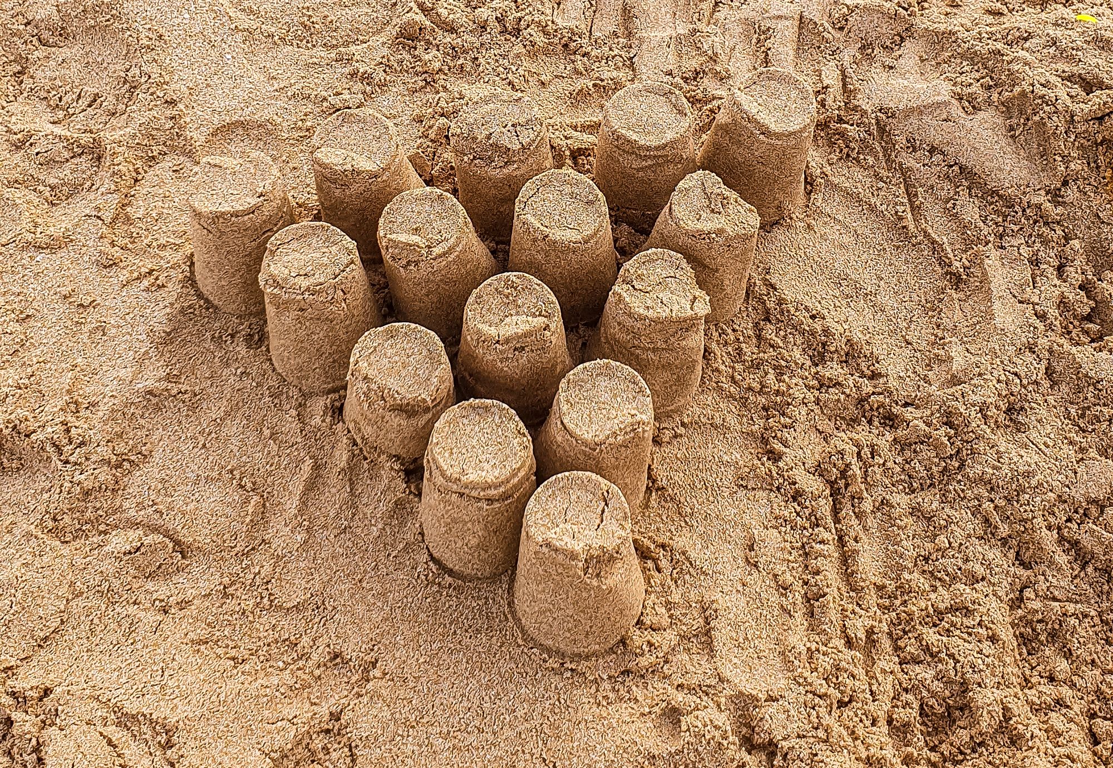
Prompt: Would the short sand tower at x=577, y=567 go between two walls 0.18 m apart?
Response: yes

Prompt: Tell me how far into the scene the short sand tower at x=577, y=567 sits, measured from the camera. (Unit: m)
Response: about 0.785 m

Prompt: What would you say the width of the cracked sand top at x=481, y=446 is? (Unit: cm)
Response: about 7.0 cm

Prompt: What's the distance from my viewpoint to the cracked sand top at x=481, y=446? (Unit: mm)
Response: about 821 mm

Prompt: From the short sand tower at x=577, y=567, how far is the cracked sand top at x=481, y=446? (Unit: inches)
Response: about 4.2 in

